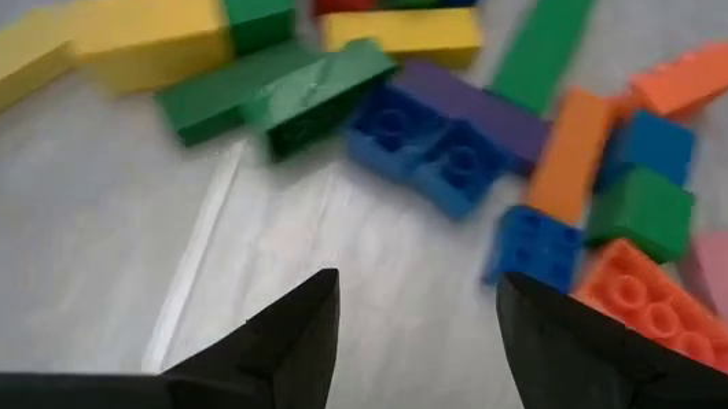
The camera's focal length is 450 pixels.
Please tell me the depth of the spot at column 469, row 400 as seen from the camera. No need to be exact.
around 18 cm

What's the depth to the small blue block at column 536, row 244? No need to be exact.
around 18 cm

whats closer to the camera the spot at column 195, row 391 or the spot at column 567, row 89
the spot at column 195, row 391

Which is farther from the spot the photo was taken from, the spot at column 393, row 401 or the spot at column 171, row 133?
the spot at column 171, row 133

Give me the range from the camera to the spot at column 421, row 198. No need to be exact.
around 21 cm

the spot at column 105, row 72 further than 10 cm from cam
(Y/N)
Y

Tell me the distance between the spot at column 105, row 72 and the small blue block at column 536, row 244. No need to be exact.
around 20 cm

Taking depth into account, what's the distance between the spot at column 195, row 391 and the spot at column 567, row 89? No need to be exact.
around 24 cm

